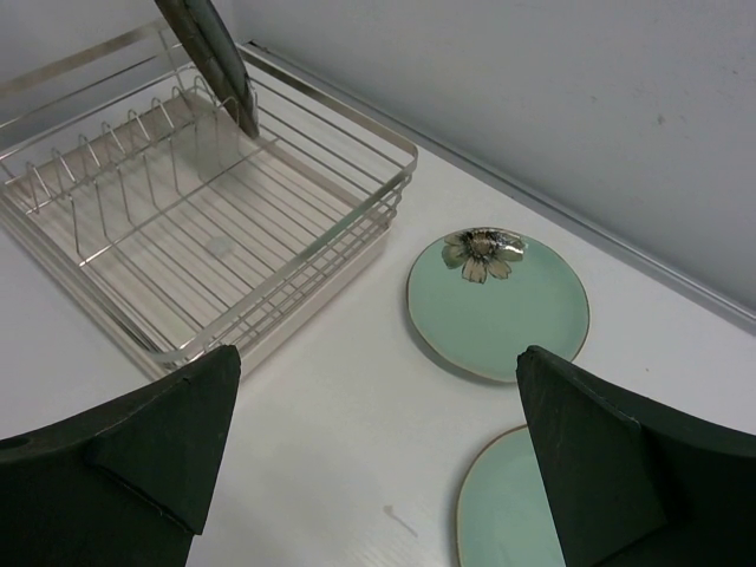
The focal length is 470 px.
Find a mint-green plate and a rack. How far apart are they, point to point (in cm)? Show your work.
Mint-green plate: pixel (532, 301), depth ~ 52.1 cm
Rack: pixel (195, 235), depth ~ 53.5 cm
Gap in the image plane ~ 39.1 cm
Depth gap = 53.5 - 52.1 = 1.4 cm
Straight-line distance = sqrt(gap in the image plane**2 + depth gap**2) = sqrt(39.1**2 + 1.4**2) = 39.1 cm
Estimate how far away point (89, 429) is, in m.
0.082
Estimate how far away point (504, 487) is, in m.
0.407
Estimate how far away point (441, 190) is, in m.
0.621
